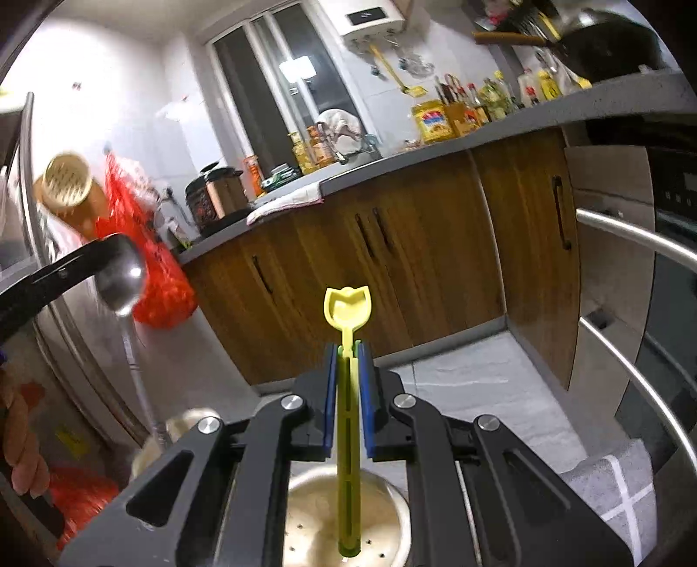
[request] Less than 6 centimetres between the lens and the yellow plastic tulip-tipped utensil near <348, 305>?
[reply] No.
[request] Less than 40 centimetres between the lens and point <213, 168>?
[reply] No.
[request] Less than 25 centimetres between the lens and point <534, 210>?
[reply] No.
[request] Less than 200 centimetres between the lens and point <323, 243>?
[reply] Yes.
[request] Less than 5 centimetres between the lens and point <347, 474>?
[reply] No.
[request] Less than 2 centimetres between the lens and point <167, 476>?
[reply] No.
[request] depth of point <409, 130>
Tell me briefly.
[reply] Depth: 116.4 centimetres.
